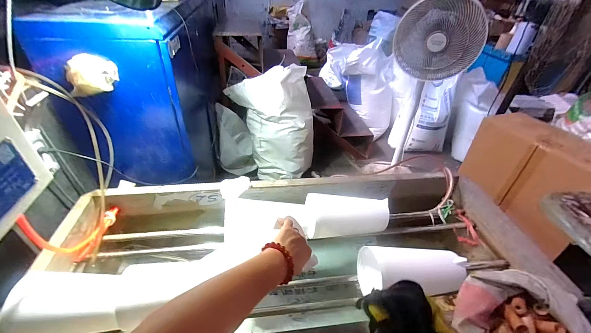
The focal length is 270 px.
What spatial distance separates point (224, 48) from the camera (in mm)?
1336

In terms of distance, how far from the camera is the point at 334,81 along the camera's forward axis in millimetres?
2005

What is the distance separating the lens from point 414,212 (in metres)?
0.930

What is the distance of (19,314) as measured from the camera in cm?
48.2

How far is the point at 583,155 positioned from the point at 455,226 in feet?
1.492

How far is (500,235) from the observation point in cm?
79.4

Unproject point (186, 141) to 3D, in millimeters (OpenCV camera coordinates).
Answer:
(-344, -81, 841)

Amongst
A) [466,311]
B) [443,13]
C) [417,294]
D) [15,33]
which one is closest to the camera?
[417,294]

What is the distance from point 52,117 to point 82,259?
0.369 m

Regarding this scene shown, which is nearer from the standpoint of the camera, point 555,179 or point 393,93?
point 555,179

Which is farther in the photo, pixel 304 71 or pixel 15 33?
pixel 304 71

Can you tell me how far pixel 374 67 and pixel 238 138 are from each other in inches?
45.70

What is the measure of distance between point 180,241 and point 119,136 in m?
0.384

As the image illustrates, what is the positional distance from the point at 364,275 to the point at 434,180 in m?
0.437

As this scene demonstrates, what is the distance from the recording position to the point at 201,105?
1126mm

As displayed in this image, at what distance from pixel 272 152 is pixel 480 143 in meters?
0.924

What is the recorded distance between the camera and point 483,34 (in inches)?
41.46

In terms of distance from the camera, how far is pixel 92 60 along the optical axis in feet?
2.160

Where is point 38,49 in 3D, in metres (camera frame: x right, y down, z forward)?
(-0.633, -0.289, 0.654)

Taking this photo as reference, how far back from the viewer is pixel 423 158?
73.09 inches

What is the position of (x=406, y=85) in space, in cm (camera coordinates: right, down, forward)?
(80.3, -58.8, 192.2)

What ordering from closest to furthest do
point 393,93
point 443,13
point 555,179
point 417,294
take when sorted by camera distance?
1. point 417,294
2. point 555,179
3. point 443,13
4. point 393,93

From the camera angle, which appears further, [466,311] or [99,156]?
[99,156]
